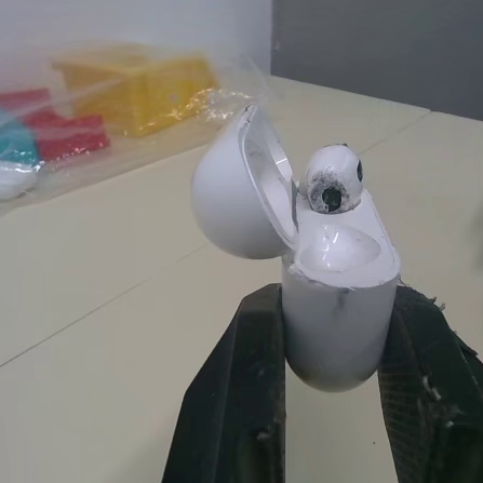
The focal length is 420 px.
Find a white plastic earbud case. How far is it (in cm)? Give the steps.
Pixel: (340, 262)
Edges: (228, 125), (380, 357)
Apparent size = √((380 − 228)² + (357 − 125)²) = 277 px
Physical size ≈ 4.9 cm
Distance = focal length × physical size ÷ apparent size = 420 × 4.9 ÷ 277 = 7.4 cm
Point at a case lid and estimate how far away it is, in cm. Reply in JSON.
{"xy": [242, 189], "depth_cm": 6.5}
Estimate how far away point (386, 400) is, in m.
0.08
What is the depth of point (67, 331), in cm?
21.7
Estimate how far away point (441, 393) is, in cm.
6.1
